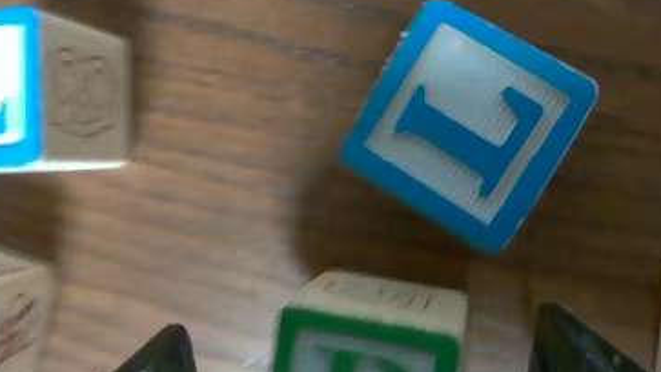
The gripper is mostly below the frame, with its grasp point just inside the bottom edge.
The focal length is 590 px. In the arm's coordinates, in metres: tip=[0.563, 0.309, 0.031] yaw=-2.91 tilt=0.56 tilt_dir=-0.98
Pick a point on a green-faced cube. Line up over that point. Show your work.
Green-faced cube: pixel (372, 329)
Where the gripper would land: (347, 369)
Offset right in the image ≈ 0.005 m
Offset up in the image ≈ 0.007 m
Image right, in the arm's axes = (cos(yaw), sin(yaw)) = (cos(-2.91), sin(-2.91)) = (-0.973, -0.230)
Image up, in the arm's axes = (-sin(yaw), cos(yaw)) = (0.230, -0.973)
Move = offset right × image right + offset up × image up = 0.005 × (-0.973, -0.230) + 0.007 × (0.230, -0.973) = (-0.003, -0.008) m
Target = tip + move = (0.563, 0.309) + (-0.003, -0.008) = (0.560, 0.301) m
Distance to move = √((-0.003)² + (-0.008)²) = 0.009 m
Lined up already (within 0.02 m)? 0.009 < 0.02, so yes
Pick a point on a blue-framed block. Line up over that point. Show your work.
Blue-framed block: pixel (423, 124)
Where the gripper would land: (347, 369)
Offset right in the image ≈ 0.013 m
Offset up in the image ≈ 0.039 m
Image right, in the arm's axes = (cos(yaw), sin(yaw)) = (cos(-2.91), sin(-2.91)) = (-0.973, -0.230)
Image up, in the arm's axes = (-sin(yaw), cos(yaw)) = (0.230, -0.973)
Move = offset right × image right + offset up × image up = 0.013 × (-0.973, -0.230) + 0.039 × (0.230, -0.973) = (-0.004, -0.041) m
Target = tip + move = (0.563, 0.309) + (-0.004, -0.041) = (0.559, 0.268) m
Distance to move = √((-0.004)² + (-0.041)²) = 0.041 m
Lined up already (within 0.02 m)? 0.041 ≥ 0.02, so no
